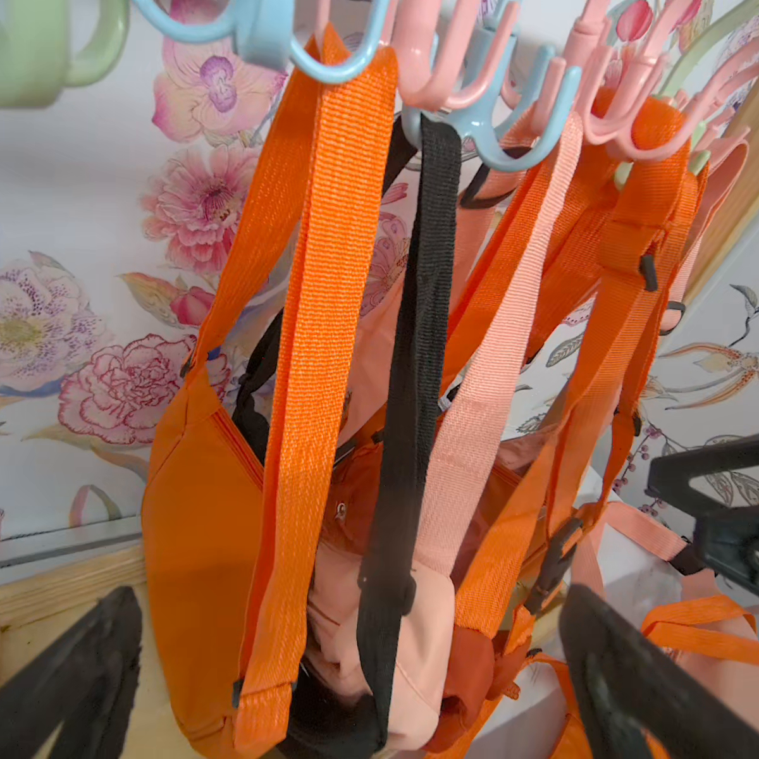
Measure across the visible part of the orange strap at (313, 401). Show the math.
True span ≈ 2.5 cm
Endpoints: (275, 395), (341, 406)
Apparent span = √((341 - 275)² + (406 - 395)²) = 67 px
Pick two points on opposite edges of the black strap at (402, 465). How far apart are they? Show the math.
True span ≈ 25.4 cm
Endpoints: (372, 691), (449, 126)
Apparent span = √((449 - 372)² + (691 - 126)²) = 570 px
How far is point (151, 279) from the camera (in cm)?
36.6
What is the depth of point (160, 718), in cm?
36.0
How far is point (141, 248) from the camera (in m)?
0.347
